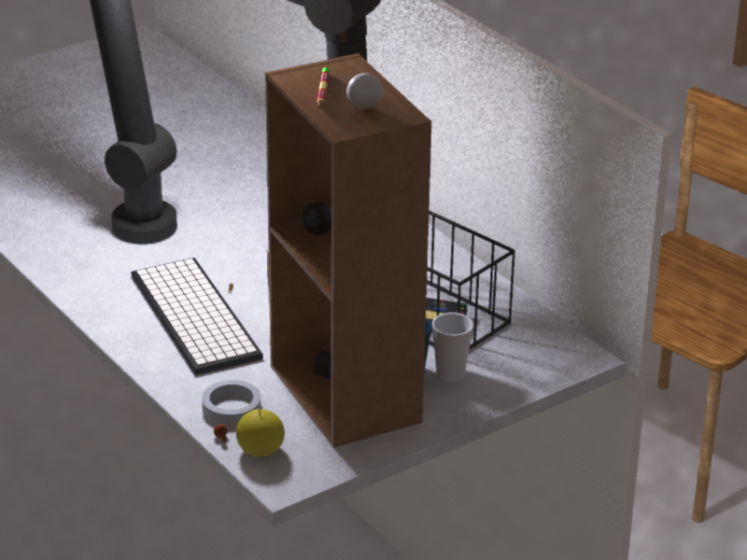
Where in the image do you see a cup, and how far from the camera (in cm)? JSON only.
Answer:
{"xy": [451, 345], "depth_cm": 354.8}

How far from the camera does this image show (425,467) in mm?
4433

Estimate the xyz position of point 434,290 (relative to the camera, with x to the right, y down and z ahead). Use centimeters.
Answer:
(11.6, 2.0, 385.5)

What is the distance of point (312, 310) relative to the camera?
3601mm

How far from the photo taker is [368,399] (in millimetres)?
3416

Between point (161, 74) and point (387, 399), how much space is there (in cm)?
144.3

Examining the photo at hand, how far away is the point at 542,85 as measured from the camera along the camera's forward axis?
3.653 metres

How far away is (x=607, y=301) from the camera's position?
3691mm

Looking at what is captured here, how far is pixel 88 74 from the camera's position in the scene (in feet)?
15.108

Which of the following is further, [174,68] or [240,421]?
[174,68]

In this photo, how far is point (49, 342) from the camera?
5.353m

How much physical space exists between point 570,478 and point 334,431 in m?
0.725

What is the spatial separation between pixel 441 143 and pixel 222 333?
2.034 feet

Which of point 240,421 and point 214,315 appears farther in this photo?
point 214,315

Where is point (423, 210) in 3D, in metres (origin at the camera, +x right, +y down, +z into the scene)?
(0.080, -0.112, 3.266)

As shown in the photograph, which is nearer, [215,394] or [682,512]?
[215,394]

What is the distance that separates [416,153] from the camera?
3.203 m

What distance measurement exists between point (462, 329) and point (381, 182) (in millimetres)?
488
